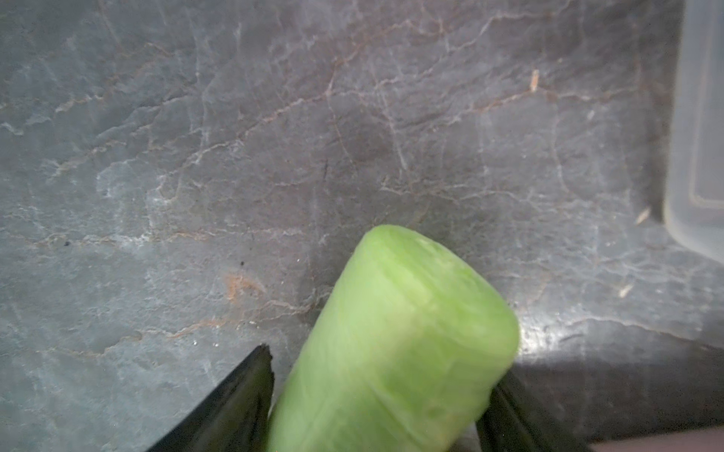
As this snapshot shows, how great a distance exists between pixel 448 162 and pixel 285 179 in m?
0.063

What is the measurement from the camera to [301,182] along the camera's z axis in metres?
0.101

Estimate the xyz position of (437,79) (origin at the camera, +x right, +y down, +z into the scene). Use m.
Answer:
(0.024, -0.044, 0.085)

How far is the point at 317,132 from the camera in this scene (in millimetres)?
96

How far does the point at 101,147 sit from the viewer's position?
115 millimetres

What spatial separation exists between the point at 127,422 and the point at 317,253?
160 mm

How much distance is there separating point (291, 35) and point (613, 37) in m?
0.102

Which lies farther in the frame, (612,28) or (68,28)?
(68,28)

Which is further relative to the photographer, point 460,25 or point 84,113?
point 84,113

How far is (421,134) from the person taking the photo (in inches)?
3.52

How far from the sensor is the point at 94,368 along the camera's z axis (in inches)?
5.66

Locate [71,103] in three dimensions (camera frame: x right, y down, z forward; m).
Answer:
(-0.132, -0.049, 0.114)

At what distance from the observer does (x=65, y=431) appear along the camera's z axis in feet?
0.525

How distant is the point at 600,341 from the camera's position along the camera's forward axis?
0.091 metres

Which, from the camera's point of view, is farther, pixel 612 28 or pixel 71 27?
pixel 71 27

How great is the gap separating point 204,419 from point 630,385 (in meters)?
0.141

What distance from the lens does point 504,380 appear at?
0.072 metres
